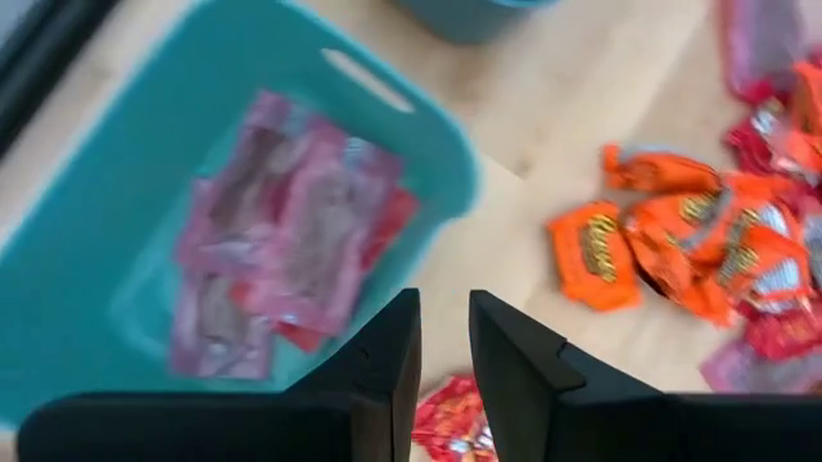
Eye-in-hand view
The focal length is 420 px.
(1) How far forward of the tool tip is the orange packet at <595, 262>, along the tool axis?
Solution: 14.5 centimeters.
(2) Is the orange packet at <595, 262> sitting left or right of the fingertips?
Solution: Right.
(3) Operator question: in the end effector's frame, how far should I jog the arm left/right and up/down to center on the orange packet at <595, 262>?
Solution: Right by 10.4 centimeters / down by 5.0 centimeters.
